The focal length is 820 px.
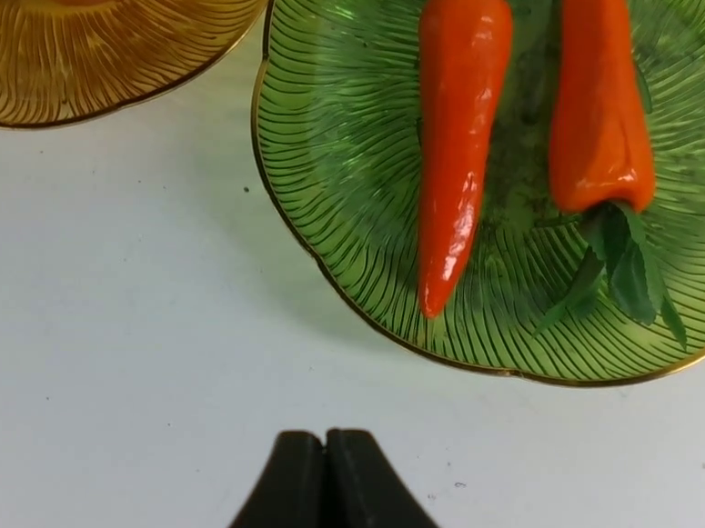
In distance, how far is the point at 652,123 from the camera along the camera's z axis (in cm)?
38.3

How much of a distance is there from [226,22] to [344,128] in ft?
0.24

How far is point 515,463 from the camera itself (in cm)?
36.2

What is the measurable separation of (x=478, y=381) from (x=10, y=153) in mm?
248

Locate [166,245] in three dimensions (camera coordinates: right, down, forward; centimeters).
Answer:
(-8.7, -0.9, 38.4)

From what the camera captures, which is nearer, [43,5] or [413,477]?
[413,477]

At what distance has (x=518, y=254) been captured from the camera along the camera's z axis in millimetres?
373

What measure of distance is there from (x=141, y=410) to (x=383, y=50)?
20.1cm

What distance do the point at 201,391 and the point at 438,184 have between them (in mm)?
141

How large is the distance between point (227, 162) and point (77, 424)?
5.55 inches

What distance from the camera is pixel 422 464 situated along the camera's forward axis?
36.3 centimetres

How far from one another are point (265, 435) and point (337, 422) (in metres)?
0.03

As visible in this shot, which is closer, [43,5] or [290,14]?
[290,14]

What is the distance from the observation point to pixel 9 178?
393 mm

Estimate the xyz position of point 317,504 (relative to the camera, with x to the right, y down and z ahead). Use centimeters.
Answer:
(-0.4, 2.7, 9.2)

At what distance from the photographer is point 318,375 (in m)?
0.37

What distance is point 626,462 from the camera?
361 mm

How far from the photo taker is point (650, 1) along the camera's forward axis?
39.0 cm

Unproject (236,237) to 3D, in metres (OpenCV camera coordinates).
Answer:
(-0.054, -0.012, 0.383)

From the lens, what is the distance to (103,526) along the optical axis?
0.36 m
